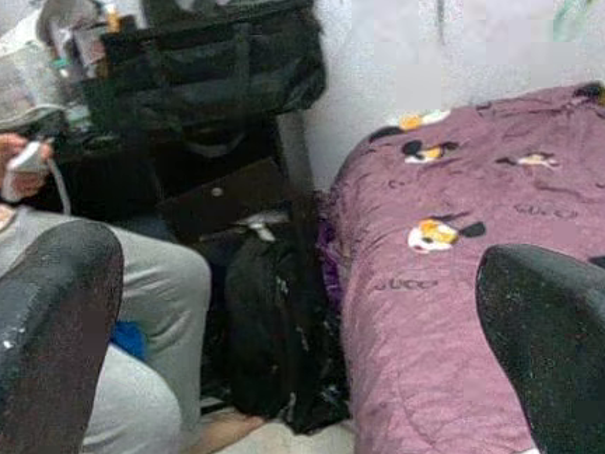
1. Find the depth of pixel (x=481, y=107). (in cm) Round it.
142
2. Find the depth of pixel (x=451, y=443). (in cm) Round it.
55
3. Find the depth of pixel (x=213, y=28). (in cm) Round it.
105
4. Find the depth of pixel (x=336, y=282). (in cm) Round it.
131
